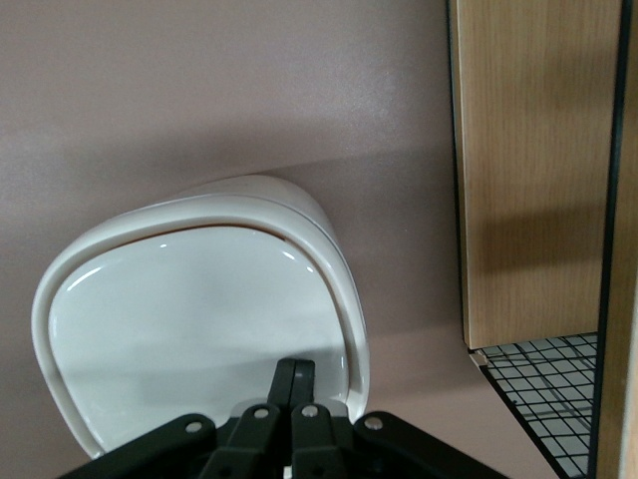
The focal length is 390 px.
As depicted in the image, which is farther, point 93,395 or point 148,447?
point 93,395

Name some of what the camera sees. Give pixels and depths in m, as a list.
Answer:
- flat white lid [199,329]: 0.153 m

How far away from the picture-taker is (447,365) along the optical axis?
1.064 feet

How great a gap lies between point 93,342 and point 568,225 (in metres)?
0.299

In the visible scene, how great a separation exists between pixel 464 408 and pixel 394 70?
28.5 centimetres

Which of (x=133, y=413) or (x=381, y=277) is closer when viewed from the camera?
(x=133, y=413)

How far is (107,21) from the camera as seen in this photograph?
25.0 centimetres

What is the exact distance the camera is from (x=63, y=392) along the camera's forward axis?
156mm

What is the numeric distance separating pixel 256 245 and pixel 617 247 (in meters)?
0.125

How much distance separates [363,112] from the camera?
271mm

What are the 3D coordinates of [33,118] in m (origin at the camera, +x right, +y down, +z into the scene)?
(-0.201, -0.084, 0.263)

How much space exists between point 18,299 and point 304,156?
0.814ft

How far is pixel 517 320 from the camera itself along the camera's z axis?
0.959 feet

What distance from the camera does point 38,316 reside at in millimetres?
145

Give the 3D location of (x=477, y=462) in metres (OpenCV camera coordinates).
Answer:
(0.034, 0.050, 0.085)

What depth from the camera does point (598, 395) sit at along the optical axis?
148 millimetres

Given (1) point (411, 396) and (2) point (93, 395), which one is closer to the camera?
(2) point (93, 395)

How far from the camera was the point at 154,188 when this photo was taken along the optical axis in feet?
0.914
